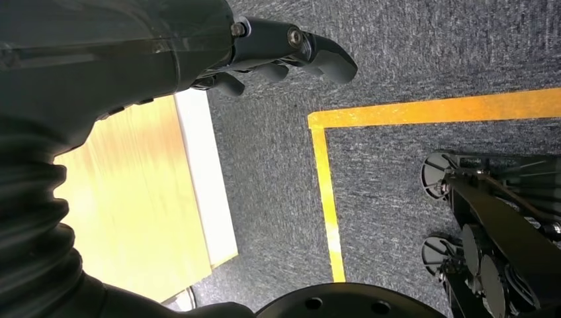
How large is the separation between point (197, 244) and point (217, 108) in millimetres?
721

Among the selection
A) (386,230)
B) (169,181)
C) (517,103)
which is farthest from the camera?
(169,181)

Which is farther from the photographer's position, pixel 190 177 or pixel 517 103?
pixel 190 177

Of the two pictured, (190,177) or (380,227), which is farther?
(190,177)

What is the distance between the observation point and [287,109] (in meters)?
1.081

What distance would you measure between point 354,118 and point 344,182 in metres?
0.232

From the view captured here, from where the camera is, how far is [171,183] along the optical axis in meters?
1.394

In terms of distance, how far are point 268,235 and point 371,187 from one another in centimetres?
60.6

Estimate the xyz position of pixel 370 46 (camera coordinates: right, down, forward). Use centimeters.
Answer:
(26.1, -33.4, 82.9)

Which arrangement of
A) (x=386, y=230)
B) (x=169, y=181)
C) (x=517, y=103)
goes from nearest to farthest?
1. (x=517, y=103)
2. (x=386, y=230)
3. (x=169, y=181)

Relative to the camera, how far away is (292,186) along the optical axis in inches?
46.51

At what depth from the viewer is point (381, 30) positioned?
79.8 centimetres

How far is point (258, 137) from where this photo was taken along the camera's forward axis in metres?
1.216

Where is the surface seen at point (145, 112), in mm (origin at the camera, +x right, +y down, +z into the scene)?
(-615, -222, 1299)

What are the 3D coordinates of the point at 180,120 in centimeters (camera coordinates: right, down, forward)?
(-48.6, -19.7, 140.1)

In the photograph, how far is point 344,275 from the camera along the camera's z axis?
1.145 m

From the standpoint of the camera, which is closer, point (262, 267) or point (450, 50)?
point (450, 50)

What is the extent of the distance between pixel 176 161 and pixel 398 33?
1100 mm

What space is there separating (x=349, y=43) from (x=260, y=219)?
2.841ft

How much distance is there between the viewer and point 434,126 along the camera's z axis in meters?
0.783

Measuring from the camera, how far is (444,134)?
773 mm

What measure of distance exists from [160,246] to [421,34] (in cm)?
136.6

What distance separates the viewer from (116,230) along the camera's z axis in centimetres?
125.5
